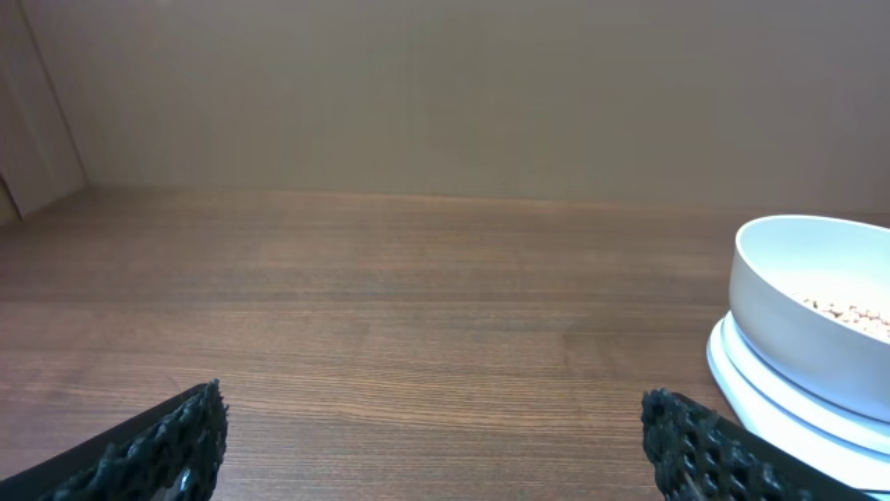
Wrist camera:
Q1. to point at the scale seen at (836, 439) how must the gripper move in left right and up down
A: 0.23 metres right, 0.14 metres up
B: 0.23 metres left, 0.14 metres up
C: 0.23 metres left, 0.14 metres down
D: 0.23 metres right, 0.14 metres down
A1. D

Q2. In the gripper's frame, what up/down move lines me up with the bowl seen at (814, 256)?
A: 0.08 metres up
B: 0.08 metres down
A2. B

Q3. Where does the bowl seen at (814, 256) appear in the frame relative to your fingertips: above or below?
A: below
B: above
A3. B

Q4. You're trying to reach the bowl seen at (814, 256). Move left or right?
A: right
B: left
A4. A

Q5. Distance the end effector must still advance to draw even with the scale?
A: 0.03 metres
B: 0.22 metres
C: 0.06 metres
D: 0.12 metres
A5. D

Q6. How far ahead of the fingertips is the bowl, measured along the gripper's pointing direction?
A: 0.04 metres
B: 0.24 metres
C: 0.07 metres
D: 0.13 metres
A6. B

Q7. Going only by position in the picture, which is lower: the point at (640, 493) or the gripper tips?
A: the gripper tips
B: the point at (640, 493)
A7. B

